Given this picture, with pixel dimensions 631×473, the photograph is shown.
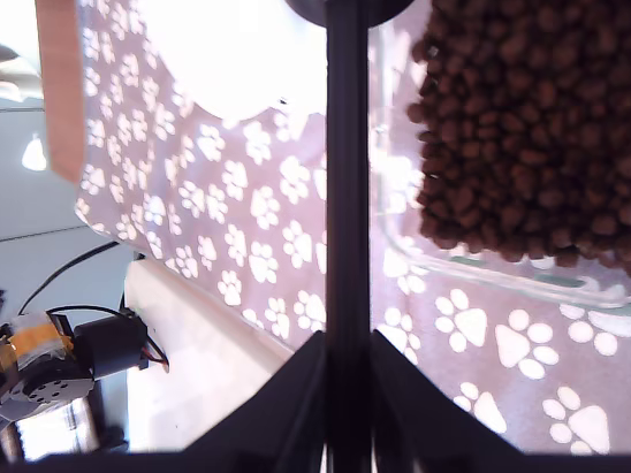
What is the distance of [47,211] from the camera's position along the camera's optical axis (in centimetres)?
207.5

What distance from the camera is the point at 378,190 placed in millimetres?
288

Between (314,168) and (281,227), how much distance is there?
60mm

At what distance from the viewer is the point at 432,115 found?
21.0 centimetres

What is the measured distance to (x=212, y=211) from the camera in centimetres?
45.3

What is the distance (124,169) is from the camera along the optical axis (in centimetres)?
58.2

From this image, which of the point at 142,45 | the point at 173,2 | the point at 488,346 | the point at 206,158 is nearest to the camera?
the point at 488,346

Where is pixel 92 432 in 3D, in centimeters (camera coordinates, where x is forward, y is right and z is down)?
(226.8, -94.3, 83.1)

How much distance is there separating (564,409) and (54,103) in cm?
72.8

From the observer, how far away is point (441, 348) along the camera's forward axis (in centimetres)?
28.4

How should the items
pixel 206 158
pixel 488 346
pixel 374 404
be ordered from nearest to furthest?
pixel 374 404
pixel 488 346
pixel 206 158

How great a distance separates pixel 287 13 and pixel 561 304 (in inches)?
7.38

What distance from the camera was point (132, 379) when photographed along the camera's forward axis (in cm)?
65.2

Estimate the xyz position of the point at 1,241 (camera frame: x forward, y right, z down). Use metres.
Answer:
(2.027, -1.178, 0.017)

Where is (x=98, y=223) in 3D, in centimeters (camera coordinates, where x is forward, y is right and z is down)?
(62.4, -25.3, -1.5)

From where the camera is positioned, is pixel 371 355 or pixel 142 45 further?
pixel 142 45

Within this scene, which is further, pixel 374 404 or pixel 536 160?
pixel 536 160

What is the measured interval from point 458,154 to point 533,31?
2.03 inches

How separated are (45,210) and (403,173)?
209.4cm

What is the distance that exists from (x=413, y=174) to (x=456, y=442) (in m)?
0.21

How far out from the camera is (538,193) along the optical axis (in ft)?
0.60

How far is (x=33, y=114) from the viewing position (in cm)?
191.5

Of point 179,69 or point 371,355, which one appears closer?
point 371,355
